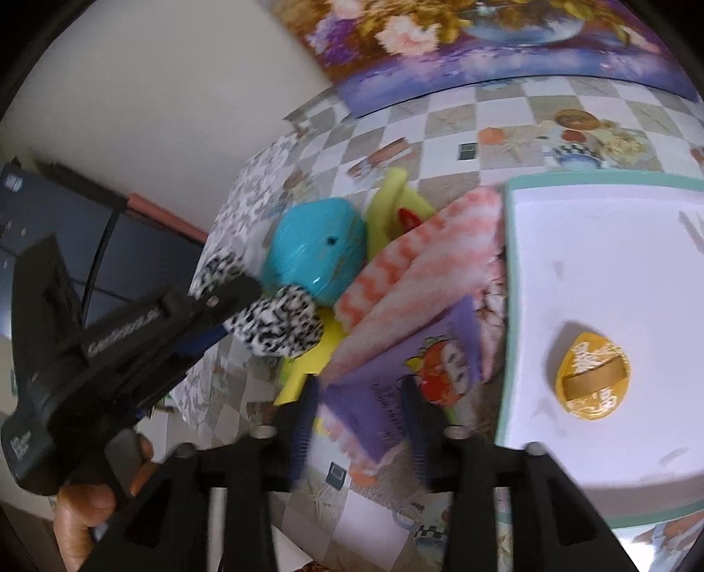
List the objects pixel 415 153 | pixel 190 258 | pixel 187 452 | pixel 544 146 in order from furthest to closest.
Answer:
pixel 190 258 > pixel 415 153 > pixel 544 146 > pixel 187 452

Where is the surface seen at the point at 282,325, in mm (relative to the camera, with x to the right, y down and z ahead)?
(-45, 9, 158)

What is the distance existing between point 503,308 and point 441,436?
10.6cm

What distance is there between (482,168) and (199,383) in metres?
0.541

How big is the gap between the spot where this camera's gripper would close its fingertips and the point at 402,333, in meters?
0.034

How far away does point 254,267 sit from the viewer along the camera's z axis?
1.331ft

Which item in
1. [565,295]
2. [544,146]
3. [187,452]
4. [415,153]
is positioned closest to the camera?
[187,452]

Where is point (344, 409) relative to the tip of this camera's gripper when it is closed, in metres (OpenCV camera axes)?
(-0.007, 0.014, 0.002)

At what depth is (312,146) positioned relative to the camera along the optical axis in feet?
1.402

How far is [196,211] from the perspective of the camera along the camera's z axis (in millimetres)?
1122

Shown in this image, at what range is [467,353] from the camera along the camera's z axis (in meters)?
0.145

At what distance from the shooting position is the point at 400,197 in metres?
0.212

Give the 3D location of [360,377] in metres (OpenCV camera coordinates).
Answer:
(0.002, 0.033, 0.131)

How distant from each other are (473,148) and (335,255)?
187mm

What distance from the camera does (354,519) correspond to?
18.6 centimetres

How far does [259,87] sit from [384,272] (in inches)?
23.03

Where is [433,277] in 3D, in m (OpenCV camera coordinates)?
(0.042, -0.018, 0.143)

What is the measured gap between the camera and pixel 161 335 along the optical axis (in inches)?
3.27

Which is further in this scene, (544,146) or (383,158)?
(383,158)

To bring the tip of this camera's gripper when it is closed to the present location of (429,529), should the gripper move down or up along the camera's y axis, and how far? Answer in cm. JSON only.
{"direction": "down", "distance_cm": 12.8}

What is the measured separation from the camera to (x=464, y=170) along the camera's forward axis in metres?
0.220

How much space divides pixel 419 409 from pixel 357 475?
0.500 ft

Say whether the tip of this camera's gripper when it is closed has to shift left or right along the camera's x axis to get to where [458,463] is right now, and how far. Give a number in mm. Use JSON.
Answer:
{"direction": "right", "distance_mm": 29}

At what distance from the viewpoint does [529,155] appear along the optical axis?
179 millimetres

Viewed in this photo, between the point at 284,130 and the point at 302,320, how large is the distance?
0.610 metres

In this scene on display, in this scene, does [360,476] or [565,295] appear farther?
[360,476]
